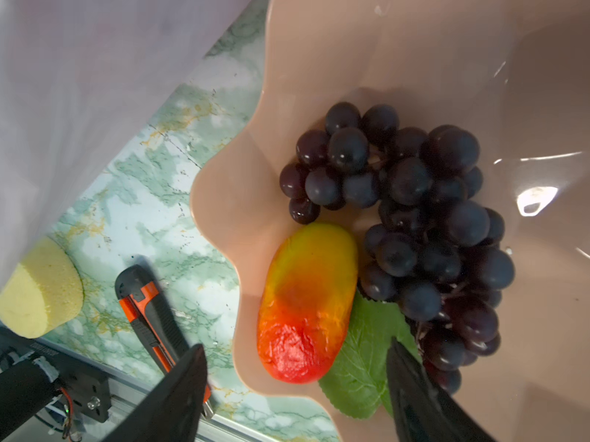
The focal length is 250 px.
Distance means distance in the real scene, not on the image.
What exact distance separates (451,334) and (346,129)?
0.336 feet

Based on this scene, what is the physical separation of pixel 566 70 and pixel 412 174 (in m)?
0.078

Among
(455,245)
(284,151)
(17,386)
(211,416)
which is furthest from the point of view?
(17,386)

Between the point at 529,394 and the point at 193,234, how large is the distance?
24.0cm

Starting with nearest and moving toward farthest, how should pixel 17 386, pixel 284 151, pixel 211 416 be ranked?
pixel 284 151 → pixel 211 416 → pixel 17 386

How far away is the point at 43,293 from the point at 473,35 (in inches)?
14.88

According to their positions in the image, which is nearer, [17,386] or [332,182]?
[332,182]

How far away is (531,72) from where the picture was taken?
0.106 meters

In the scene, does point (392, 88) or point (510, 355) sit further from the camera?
point (510, 355)

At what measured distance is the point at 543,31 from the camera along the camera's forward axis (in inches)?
3.89

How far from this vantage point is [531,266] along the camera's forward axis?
0.134m

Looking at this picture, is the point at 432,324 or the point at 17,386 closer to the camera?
the point at 432,324

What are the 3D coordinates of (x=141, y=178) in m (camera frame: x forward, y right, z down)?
(0.214, -0.134, -0.035)

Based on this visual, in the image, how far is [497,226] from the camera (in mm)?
111

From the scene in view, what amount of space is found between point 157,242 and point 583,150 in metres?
0.286

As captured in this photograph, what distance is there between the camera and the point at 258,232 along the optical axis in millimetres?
144

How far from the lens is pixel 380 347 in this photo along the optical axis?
0.401 ft

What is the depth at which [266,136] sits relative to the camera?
0.408 feet

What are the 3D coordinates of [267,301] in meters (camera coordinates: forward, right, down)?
(0.121, -0.013, 0.036)

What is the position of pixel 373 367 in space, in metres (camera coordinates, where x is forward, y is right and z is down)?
(0.127, 0.040, 0.070)

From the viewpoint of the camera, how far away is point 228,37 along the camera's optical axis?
16.2 centimetres

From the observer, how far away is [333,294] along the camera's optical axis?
118 millimetres

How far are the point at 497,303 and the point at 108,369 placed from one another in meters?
0.395
